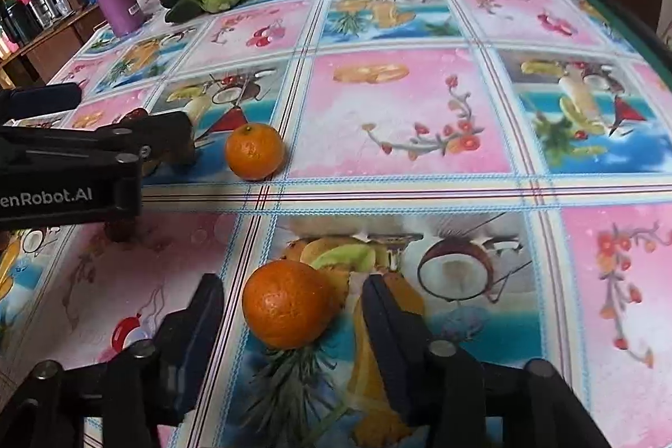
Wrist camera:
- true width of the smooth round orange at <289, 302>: 1.3 inches
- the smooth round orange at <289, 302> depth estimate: 4.5 inches
